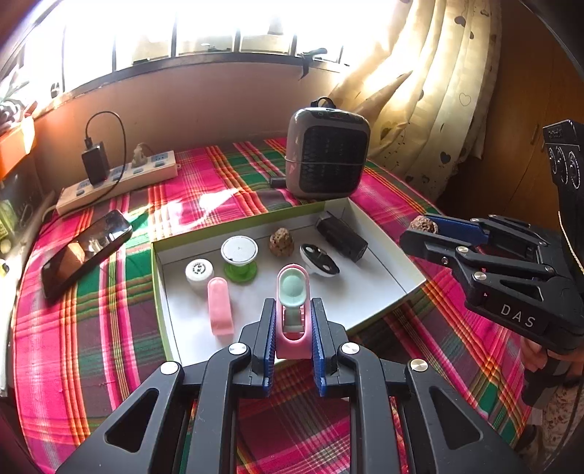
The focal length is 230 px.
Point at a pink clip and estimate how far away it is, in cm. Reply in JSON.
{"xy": [292, 344], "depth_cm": 9.6}
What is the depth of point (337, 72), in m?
0.450
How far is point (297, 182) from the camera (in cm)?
29.6
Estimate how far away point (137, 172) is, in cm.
29.8
